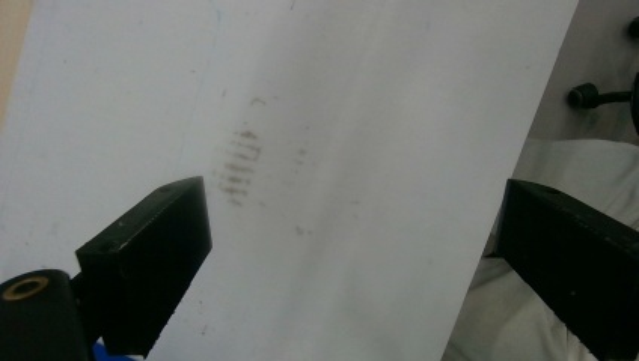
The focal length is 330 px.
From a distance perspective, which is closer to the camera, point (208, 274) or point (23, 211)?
point (208, 274)

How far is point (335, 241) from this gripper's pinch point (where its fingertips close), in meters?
0.199

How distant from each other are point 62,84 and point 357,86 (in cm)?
30.4

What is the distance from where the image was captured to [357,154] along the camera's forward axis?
0.302 metres

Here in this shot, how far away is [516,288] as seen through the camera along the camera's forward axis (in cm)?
43.0

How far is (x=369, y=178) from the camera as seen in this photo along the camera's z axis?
301 mm

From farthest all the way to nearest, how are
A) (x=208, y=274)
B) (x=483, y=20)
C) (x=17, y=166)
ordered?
(x=17, y=166), (x=208, y=274), (x=483, y=20)

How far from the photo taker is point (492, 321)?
412mm

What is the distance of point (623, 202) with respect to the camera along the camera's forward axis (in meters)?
0.363

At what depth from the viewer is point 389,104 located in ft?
0.975

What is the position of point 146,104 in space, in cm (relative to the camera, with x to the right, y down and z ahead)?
(-17.3, -7.7, 32.6)

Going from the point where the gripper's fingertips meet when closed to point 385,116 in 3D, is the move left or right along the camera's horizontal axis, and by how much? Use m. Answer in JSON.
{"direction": "right", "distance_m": 0.050}

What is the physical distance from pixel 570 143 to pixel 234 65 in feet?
1.296

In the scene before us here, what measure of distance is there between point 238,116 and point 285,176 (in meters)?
0.074

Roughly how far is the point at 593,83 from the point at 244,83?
1.028 m

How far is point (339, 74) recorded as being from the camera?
30.2 cm

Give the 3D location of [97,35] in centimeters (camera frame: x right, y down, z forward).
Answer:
(-22.7, -14.9, 33.0)

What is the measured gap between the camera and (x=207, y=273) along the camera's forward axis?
12.67 inches

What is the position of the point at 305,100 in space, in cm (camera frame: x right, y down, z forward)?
(-1.4, -7.6, 30.6)

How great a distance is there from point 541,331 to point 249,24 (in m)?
0.478

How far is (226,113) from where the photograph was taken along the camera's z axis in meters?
0.316

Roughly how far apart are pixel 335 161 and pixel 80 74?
0.278 metres

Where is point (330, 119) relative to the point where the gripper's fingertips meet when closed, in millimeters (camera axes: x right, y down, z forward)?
(0, -64, 190)

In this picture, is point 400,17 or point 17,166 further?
point 17,166

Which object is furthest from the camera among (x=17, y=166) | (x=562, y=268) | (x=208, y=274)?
(x=17, y=166)

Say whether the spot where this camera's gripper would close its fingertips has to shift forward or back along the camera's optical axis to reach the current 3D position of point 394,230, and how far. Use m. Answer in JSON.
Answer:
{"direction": "forward", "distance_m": 0.186}

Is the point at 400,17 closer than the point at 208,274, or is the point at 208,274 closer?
the point at 400,17
